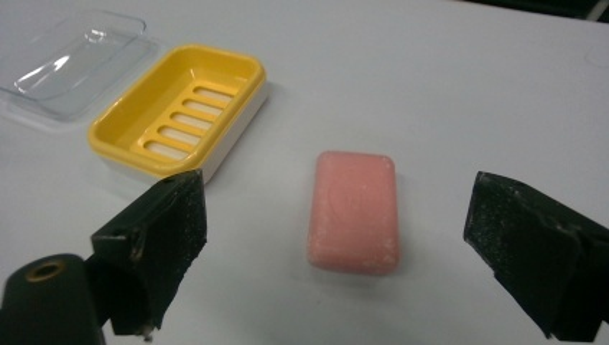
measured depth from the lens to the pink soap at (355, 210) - 18.5 centimeters.
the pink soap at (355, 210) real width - 5.1 centimeters.
